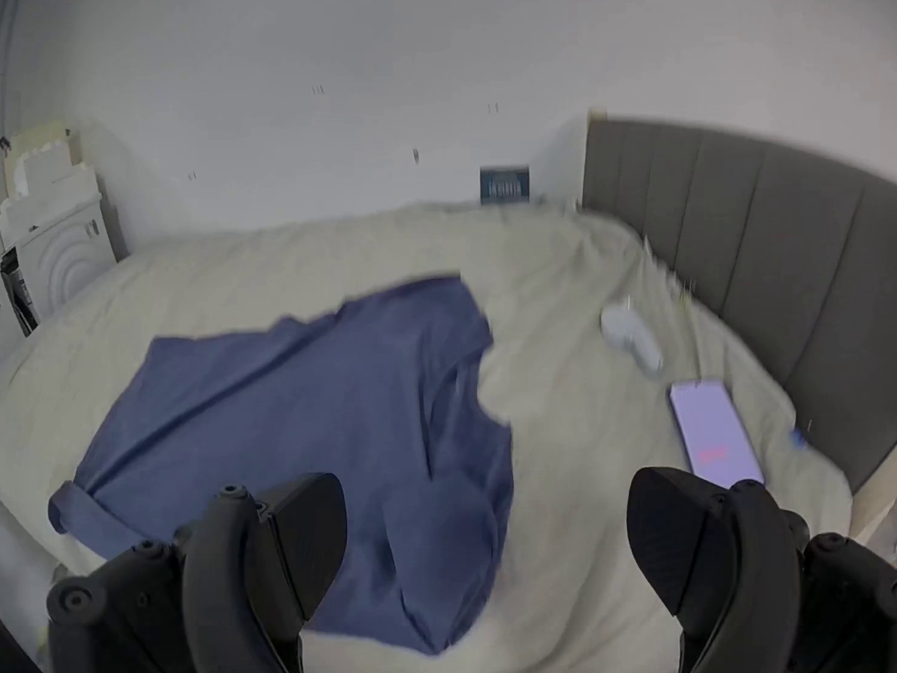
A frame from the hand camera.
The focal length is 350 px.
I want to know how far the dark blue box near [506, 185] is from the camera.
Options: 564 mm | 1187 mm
1187 mm
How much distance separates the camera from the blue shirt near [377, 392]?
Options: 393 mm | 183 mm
393 mm
